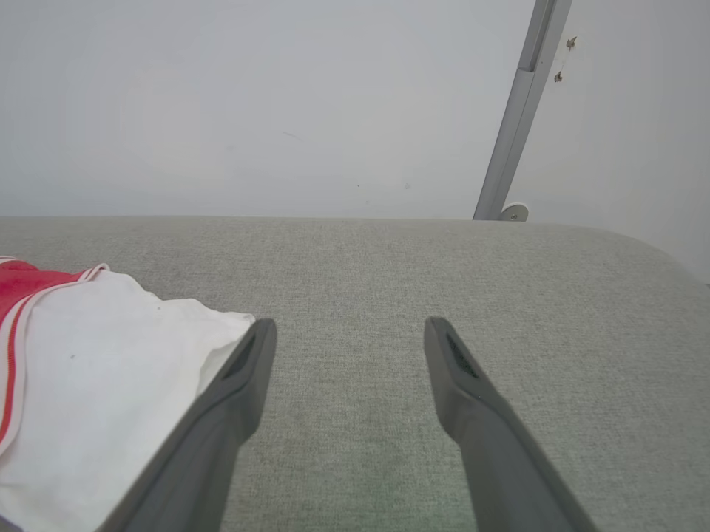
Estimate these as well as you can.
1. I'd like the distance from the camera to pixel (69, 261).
Estimated at 26.0 cm.
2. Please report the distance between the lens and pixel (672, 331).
Looks like 24.8 cm.
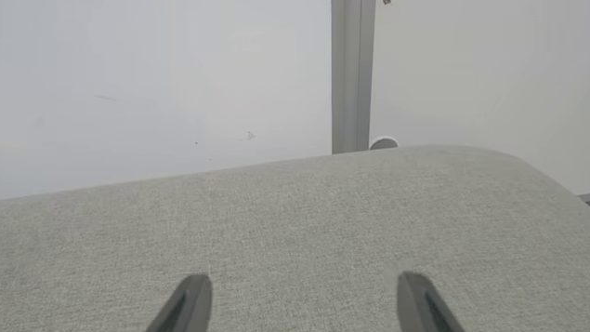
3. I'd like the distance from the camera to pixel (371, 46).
Estimated at 57.7 cm.
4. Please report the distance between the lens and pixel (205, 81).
Looks like 50.1 cm.
